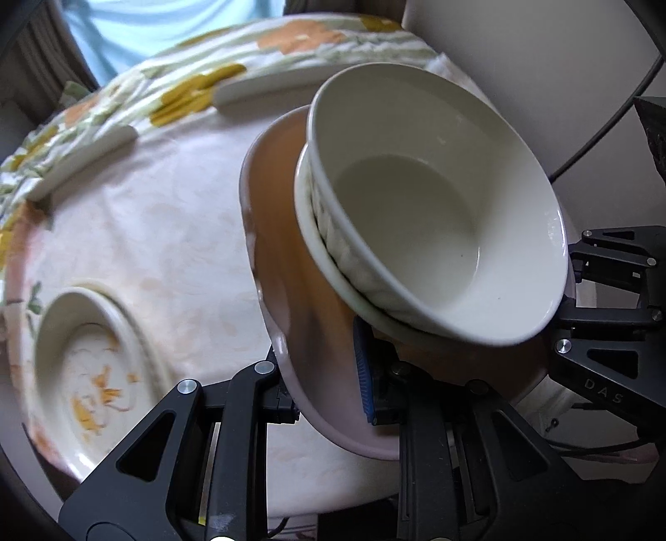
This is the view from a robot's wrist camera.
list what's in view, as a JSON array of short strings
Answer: ["white bowl on top of a stack", "pinkish-brown wavy-edged dish", "white dish with orange pattern", "pale table covering", "floral fabric", "black gripper parts", "dark cable"]
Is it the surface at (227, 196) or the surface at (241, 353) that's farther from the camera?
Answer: The surface at (227, 196).
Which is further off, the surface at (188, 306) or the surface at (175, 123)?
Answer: The surface at (175, 123).
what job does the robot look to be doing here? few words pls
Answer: Handling stacked bowls
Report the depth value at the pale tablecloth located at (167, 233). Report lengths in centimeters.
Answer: Around 16.8 cm.
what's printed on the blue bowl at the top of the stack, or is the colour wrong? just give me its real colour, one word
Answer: White
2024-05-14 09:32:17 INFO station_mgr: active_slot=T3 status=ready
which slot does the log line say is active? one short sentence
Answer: The active slot is T3.
